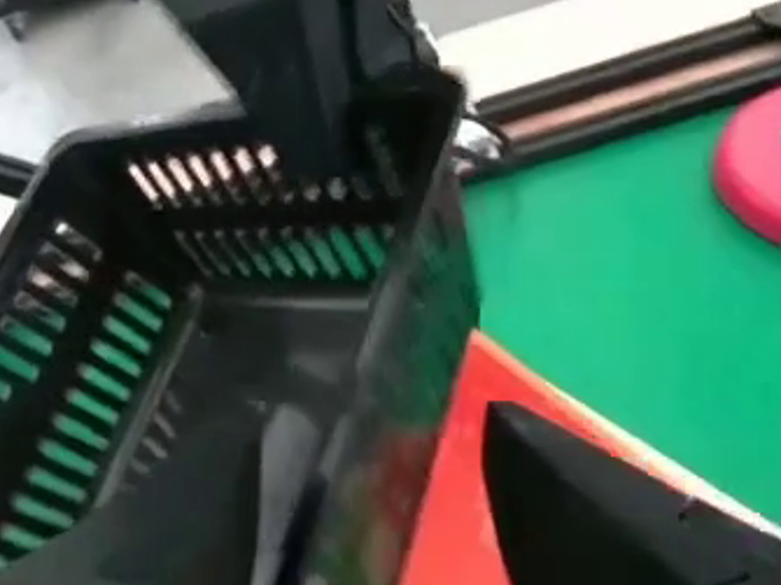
planar end effector move to the orange-red basket at pixel x=453, y=579:
Right 0.046 m / down 0.134 m.
the orange-red basket at pixel x=453, y=579 along-axis distance ahead of gripper:
0.126 m.
